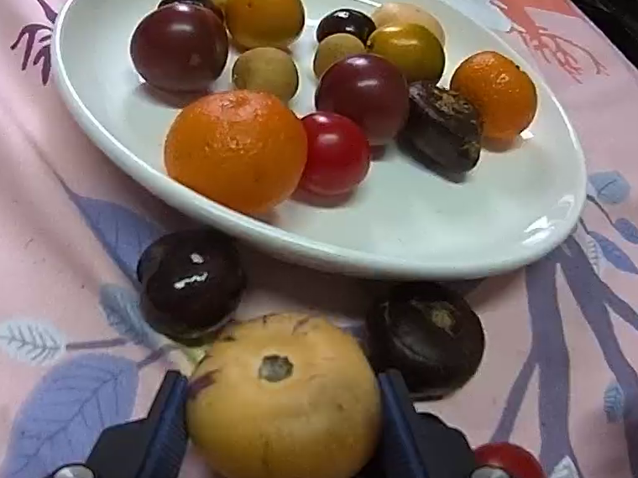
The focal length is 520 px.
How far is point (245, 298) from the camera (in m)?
0.171
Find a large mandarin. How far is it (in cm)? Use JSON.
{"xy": [236, 150], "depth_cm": 15.1}
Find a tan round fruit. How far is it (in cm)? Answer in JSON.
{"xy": [283, 400], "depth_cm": 10.5}
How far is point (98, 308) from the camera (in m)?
0.154
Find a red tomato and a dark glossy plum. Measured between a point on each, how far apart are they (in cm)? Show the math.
Red tomato: at (333, 153), depth ≈ 17.9 cm
Dark glossy plum: at (189, 284), depth ≈ 14.1 cm
Offset in the image plane ≈ 6.2 cm
Depth offset = 17.9 − 14.1 = 3.8 cm
Distance = √(offset in the image plane² + depth offset²) = √(6.2² + 3.8²) = 7.3 cm
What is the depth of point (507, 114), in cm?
22.9
